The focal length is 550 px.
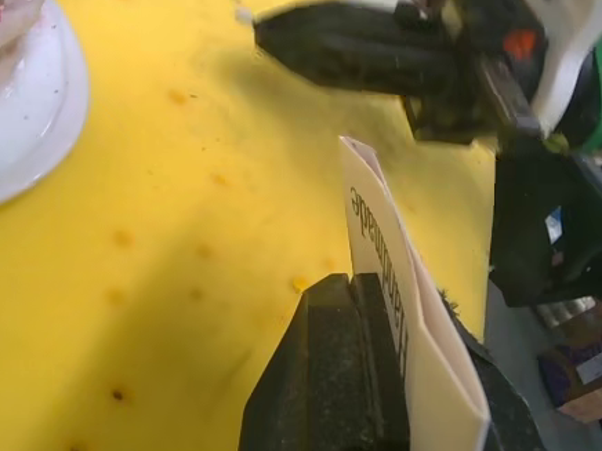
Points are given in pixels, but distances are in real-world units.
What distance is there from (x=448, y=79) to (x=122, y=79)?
116 millimetres

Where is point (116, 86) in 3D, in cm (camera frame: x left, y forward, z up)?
(5.6, 16.9, 4.2)

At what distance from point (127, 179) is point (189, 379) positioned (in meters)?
0.06

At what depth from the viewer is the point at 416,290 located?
64 mm

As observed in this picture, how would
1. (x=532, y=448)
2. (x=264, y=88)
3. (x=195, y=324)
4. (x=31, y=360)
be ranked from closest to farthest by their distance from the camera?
(x=532, y=448), (x=31, y=360), (x=195, y=324), (x=264, y=88)

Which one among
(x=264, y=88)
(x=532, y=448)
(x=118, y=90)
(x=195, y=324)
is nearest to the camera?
(x=532, y=448)

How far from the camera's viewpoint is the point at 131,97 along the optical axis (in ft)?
0.56

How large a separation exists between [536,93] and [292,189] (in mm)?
99

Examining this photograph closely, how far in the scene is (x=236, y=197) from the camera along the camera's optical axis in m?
0.17

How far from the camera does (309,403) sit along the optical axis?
6.2 centimetres

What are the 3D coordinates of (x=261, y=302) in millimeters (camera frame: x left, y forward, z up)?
(11, 153, -22)

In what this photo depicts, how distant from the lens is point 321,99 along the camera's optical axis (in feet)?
0.80

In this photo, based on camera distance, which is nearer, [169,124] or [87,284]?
[87,284]

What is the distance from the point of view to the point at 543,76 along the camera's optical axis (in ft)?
0.66

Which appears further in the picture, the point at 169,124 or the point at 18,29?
the point at 169,124

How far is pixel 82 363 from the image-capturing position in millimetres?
111

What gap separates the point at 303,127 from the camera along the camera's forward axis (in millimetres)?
219

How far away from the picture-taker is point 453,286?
0.737 ft

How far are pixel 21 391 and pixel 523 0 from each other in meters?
0.20

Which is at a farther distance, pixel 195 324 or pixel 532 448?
pixel 195 324

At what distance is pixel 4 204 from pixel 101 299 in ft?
0.10

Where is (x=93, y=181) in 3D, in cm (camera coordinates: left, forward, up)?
(5.3, 14.1, 1.1)

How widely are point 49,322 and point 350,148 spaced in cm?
7.1
